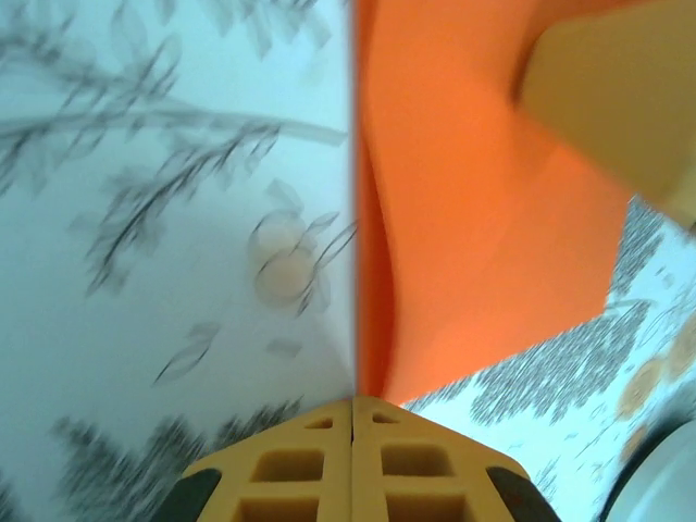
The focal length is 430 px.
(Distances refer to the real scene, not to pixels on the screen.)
Euclidean distance the spot at (187, 189) to the spot at (245, 263) ... 15 millimeters
the spot at (445, 399) depth from viewpoint ... 111 millimeters
the spot at (187, 189) camera distance ... 62 millimeters
the spot at (245, 263) camera depth ... 70 millimeters
the spot at (629, 469) depth (from camera) ... 209 millimeters
the spot at (330, 282) z-depth ... 80 millimeters
